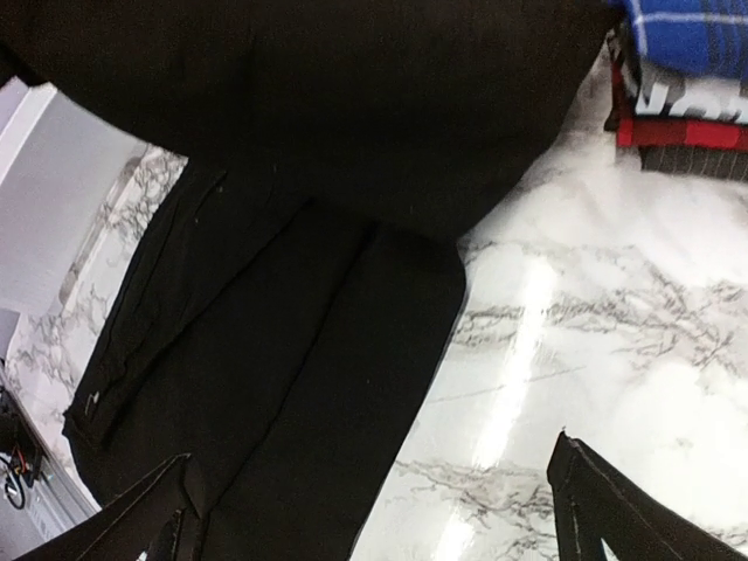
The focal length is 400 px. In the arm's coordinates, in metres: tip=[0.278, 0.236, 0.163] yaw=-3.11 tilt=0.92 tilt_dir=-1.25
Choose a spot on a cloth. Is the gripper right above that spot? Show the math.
Cloth: at (671, 32)
Where the gripper would land: (457, 457)
Gap right in the picture ≈ 0.151 m
Gap up in the picture ≈ 0.167 m
Picture right, in the arm's axes = (cos(yaw), sin(yaw)) = (cos(-3.11), sin(-3.11)) = (-1.000, -0.032)
Picture up, in the arm's axes = (-sin(yaw), cos(yaw)) = (0.032, -1.000)
Move = gap right × picture right + gap up × picture up = 0.151 × (-1.000, -0.032) + 0.167 × (0.032, -1.000) = (-0.146, -0.172) m
Target = tip + move = (0.278, 0.236) + (-0.146, -0.172) = (0.132, 0.064) m
Distance to move = √((-0.146)² + (-0.172)²) = 0.226 m
Lined up (within 0.02 m)? 0.226 ≥ 0.02, so no
